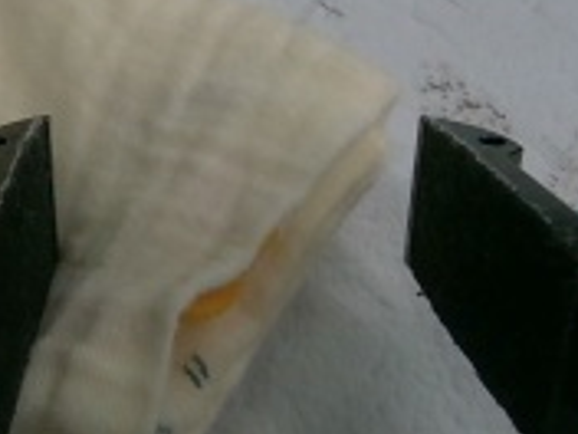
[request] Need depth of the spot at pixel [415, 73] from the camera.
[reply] Approx. 14.2 cm
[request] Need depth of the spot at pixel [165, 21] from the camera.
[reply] Approx. 11.2 cm
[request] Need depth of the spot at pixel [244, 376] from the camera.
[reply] Approx. 10.7 cm
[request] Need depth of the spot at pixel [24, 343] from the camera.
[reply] Approx. 7.9 cm
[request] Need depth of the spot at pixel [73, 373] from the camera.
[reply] Approx. 8.3 cm
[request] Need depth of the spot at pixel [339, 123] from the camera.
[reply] Approx. 10.2 cm
